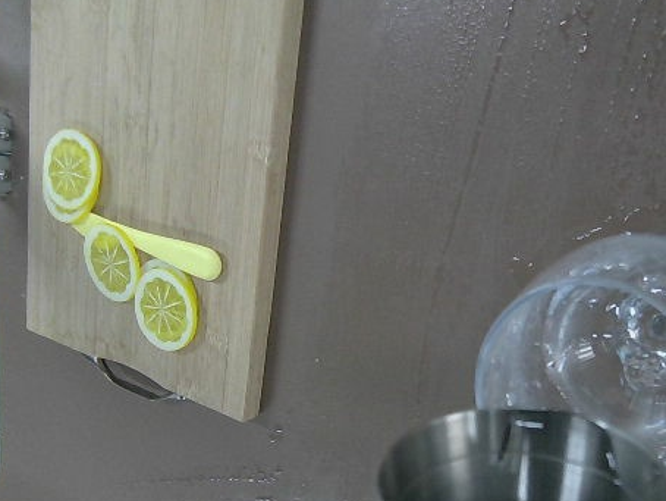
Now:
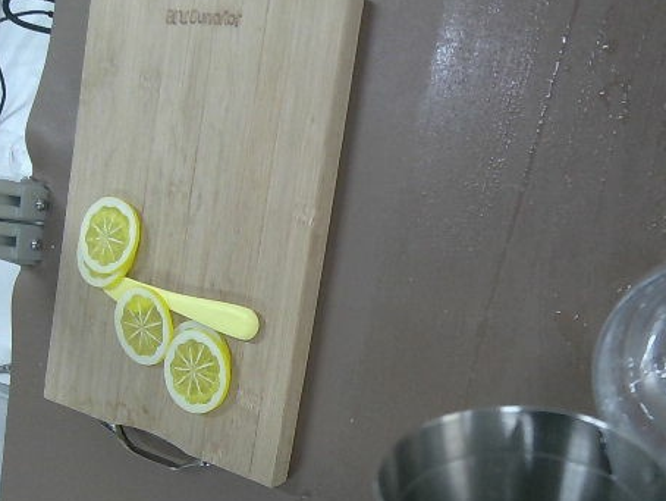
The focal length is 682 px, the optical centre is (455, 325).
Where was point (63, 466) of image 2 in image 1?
[54, 393]
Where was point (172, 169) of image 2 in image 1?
[127, 100]
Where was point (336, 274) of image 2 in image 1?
[296, 212]
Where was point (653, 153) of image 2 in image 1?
[612, 93]
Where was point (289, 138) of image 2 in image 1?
[241, 69]
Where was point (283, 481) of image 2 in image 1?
[255, 415]
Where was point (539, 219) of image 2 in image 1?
[495, 161]
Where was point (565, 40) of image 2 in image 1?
out of view
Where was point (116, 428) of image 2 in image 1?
[98, 361]
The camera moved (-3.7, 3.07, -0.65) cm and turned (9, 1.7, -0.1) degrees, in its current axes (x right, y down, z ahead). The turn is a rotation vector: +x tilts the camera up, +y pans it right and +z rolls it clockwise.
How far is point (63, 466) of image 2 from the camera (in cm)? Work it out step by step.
Match in image 1: (54, 393)
Lens distortion: small
Corrected for the turn = (54, 393) rotated by (-9, -1.7, 0.1) degrees = (14, 505)
Disparity in x = 14 - 63 = -49 px
Pixels from centre = 14 - 455 = -441 px
Depth = (focal length * move right - pixels from centre * move ahead) / disparity = (682 * (-3.7) - (-441) * (-0.65)) / (-49) = (-2523.4 - 286.65) / (-49) = -2810.05 / (-49) = 57.3 cm
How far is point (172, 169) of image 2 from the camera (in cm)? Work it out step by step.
Match in image 1: (127, 100)
Lens distortion: small
Corrected for the turn = (127, 100) rotated by (-9, -1.7, 0.1) degrees = (115, 211)
Disparity in x = 115 - 172 = -57 px
Pixels from centre = 115 - 455 = -340 px
Depth = (focal length * move right - pixels from centre * move ahead) / disparity = (682 * (-3.7) - (-340) * (-0.65)) / (-57) = (-2523.4 - 221) / (-57) = -2744.4 / (-57) = 48.1 cm
